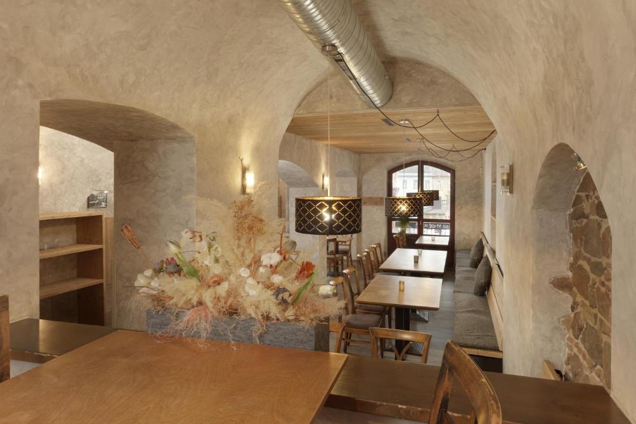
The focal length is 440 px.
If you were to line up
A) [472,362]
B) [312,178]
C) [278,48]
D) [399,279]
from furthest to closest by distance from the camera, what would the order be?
[312,178] > [399,279] > [278,48] > [472,362]

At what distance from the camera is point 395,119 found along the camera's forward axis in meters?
6.23

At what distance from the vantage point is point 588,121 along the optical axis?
1.62 metres

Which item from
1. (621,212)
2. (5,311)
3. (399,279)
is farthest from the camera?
(399,279)

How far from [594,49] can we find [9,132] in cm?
258

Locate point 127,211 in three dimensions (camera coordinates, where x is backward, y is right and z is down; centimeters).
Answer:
(-412, -178, 0)

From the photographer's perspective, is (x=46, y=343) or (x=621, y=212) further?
(x=46, y=343)

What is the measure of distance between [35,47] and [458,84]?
408 cm

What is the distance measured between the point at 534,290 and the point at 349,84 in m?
3.40

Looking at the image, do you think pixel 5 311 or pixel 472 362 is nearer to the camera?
pixel 472 362

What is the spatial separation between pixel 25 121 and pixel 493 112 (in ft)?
11.7

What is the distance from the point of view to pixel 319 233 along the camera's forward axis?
103 inches

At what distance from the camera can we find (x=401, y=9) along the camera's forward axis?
3635mm

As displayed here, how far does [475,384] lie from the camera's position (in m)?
1.04

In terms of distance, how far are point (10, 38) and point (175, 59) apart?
1.19 m

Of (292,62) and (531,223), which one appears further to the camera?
(292,62)

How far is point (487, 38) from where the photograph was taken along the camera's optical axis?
114 inches

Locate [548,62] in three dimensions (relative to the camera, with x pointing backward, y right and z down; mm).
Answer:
(-2004, 1038, -672)

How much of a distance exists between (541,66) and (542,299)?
1433mm

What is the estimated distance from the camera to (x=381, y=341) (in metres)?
4.56

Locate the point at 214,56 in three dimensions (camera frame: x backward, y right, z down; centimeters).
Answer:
(-359, -84, -126)

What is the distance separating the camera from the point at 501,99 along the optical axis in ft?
11.1

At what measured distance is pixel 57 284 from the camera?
4.85 metres
